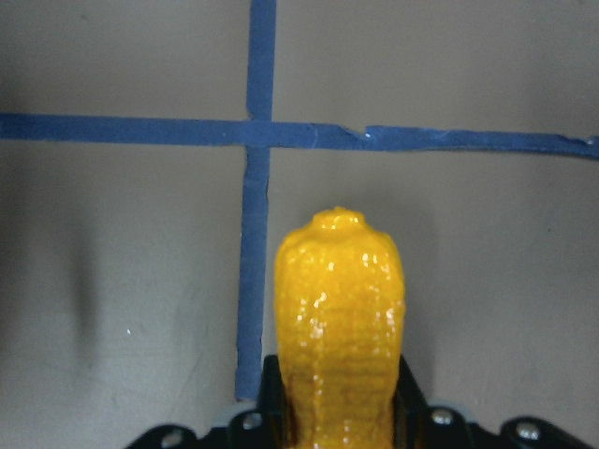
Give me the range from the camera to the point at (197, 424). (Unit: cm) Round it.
17 centimeters.
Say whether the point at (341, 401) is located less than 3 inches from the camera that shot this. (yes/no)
No.
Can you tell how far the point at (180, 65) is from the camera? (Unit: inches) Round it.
7 inches.
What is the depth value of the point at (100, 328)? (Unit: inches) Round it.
7 inches.
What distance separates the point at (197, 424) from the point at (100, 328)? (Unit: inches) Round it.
2 inches.
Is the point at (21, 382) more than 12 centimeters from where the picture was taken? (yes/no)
Yes.
